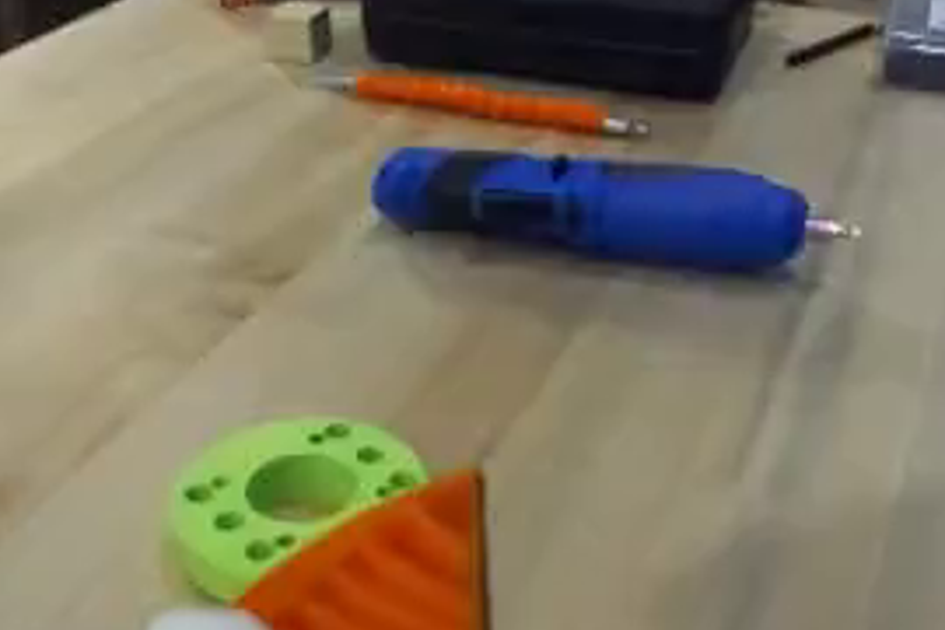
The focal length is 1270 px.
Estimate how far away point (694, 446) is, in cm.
49.3
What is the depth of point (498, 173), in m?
0.608
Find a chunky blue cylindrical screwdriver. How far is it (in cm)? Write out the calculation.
Location: (582, 208)
Opposite edges: (372, 181), (834, 234)
Size in pixels = sqrt((834 - 372)^2 + (234 - 181)^2) = 465 px
Real size: about 22.9 cm
Distance = focal length * real size / size in pixels = 1270 * 22.9 / 465 = 62.5 cm
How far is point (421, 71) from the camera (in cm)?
81.3
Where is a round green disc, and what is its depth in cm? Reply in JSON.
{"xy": [295, 495], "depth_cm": 45.4}
